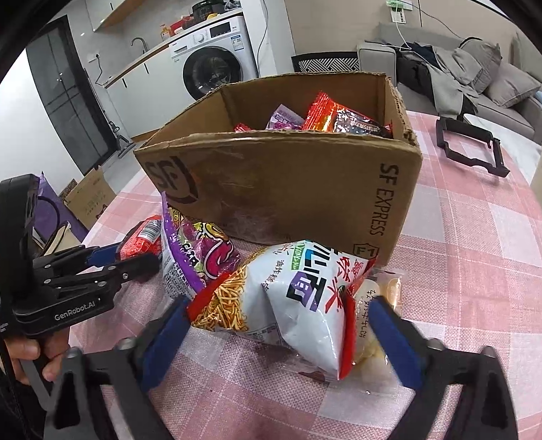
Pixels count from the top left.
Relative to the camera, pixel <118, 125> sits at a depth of 1958 millimeters.
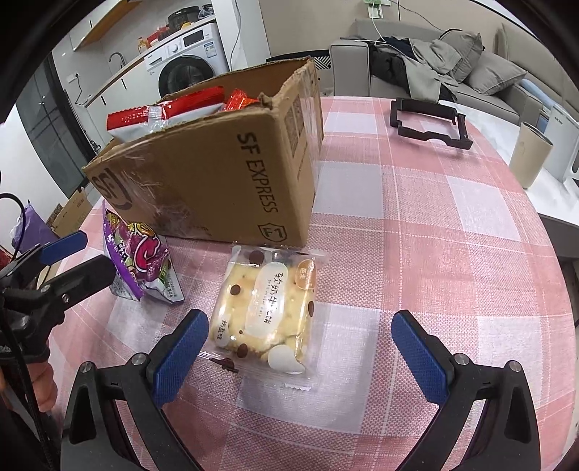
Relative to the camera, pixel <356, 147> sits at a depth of 229 millimeters.
